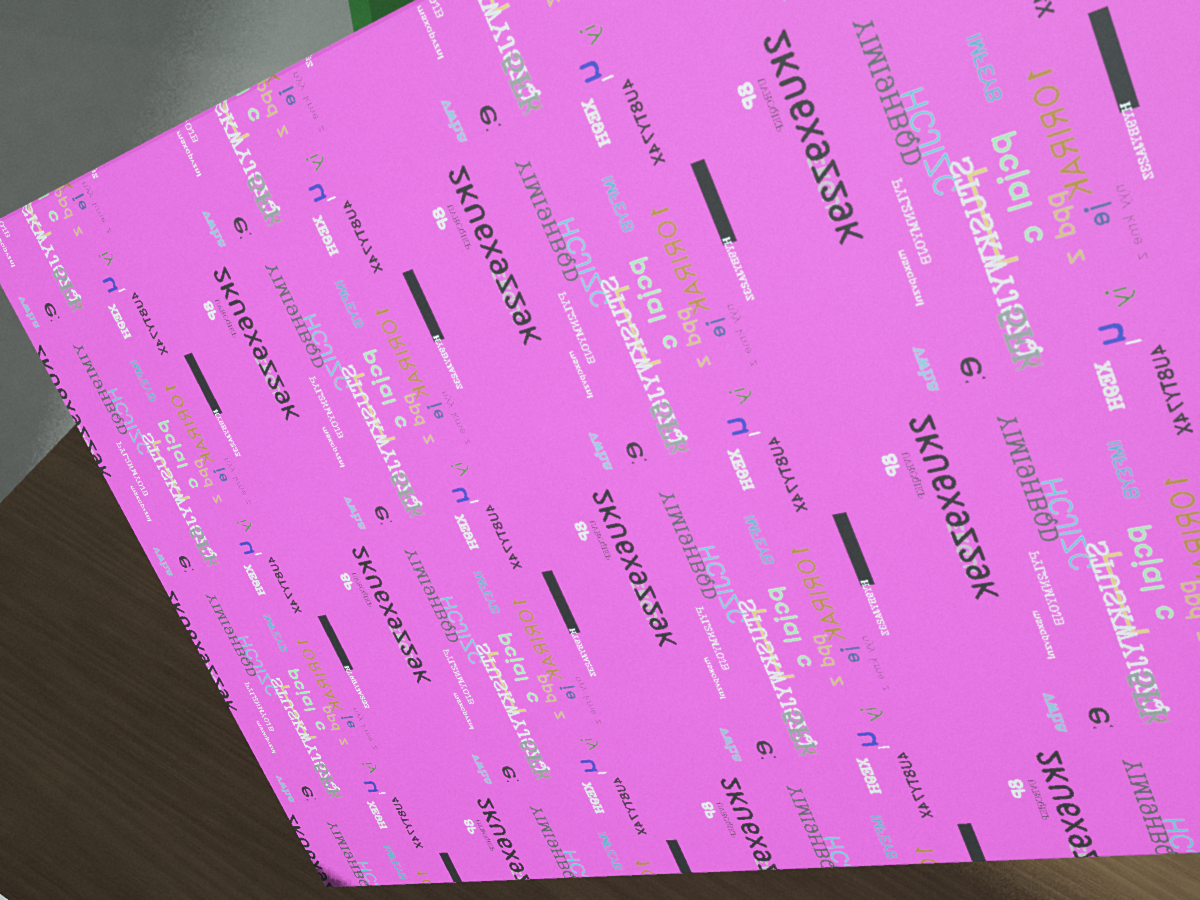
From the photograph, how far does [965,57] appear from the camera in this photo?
209 millimetres

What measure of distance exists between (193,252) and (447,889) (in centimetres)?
29.0

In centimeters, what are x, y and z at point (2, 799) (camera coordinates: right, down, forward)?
(-22.0, 12.8, 52.1)

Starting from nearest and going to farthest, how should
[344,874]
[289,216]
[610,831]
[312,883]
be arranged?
[289,216], [610,831], [344,874], [312,883]

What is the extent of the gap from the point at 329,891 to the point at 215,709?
0.085 m

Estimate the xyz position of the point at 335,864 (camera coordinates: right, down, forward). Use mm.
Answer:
(-68, 107, 365)

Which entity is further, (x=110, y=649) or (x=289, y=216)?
(x=110, y=649)

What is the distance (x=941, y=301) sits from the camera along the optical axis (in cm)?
22.6

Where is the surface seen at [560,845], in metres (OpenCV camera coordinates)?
(-0.009, 0.090, 0.322)

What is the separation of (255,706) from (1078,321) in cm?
22.5

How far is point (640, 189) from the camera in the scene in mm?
243

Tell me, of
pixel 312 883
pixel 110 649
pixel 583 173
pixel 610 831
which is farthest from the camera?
pixel 110 649

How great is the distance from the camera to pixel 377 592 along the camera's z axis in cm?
31.5

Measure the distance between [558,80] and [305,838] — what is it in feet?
0.712

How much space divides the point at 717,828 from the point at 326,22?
1.575m

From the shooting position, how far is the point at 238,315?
0.299m

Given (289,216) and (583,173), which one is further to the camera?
(289,216)

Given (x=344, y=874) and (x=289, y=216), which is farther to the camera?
(x=344, y=874)

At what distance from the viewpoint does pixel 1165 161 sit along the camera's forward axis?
0.663 ft

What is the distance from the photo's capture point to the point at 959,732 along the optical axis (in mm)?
259

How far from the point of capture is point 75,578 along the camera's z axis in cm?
56.9

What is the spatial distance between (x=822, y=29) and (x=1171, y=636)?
4.45 inches

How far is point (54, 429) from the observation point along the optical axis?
1406 millimetres
